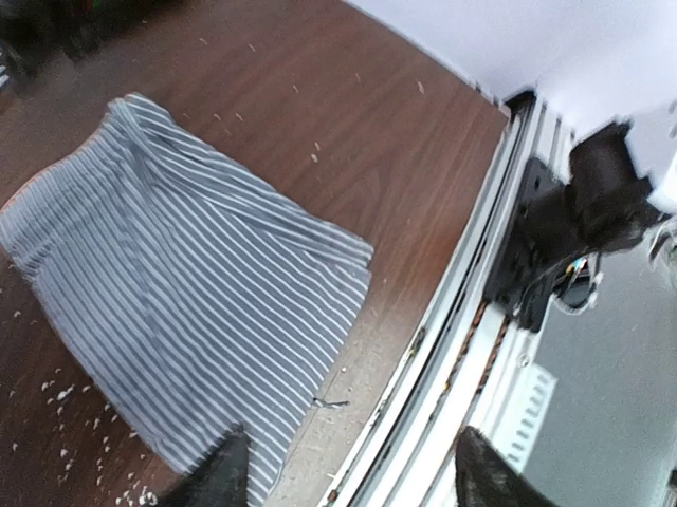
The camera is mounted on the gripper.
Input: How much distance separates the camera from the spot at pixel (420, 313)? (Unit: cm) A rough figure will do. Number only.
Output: 27
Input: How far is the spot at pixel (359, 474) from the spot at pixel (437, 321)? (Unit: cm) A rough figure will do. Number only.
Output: 13
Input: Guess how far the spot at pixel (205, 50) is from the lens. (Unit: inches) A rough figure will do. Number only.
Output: 11
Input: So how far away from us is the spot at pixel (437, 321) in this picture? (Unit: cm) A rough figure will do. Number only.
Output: 27
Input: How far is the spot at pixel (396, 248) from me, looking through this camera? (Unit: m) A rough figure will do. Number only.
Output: 0.27
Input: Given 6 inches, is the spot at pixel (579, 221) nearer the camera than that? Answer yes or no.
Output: no
